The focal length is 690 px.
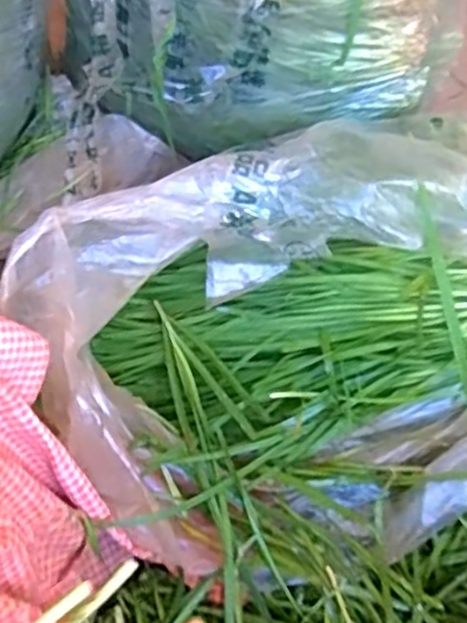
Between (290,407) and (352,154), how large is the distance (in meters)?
0.258

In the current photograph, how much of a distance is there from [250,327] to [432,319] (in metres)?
0.180

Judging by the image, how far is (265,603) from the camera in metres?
0.688

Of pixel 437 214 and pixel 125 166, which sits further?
pixel 125 166

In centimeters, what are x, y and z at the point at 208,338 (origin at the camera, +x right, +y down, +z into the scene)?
(-2.9, 2.8, 75.0)

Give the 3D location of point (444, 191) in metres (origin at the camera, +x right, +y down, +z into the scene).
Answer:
(0.196, -0.114, 0.666)

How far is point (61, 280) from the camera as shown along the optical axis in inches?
24.17

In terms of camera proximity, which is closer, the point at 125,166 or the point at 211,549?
the point at 211,549

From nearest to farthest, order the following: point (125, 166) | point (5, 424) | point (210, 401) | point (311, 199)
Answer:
1. point (5, 424)
2. point (311, 199)
3. point (210, 401)
4. point (125, 166)

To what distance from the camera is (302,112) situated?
33.88 inches

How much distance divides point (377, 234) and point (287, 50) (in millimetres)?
277

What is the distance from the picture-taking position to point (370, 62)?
31.90 inches

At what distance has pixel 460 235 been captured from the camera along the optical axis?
0.676 m

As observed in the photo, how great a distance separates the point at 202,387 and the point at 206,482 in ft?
0.369

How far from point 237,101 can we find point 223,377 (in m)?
0.361

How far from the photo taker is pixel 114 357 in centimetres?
78.3

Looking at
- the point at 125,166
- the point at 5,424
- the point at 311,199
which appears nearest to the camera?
the point at 5,424

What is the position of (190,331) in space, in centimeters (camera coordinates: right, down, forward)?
(-4.8, 2.1, 76.0)

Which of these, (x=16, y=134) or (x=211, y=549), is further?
(x=16, y=134)

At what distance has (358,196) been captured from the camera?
0.657 m

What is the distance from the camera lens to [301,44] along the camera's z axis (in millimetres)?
796

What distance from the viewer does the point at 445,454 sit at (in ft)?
2.225

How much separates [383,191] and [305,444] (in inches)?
10.15
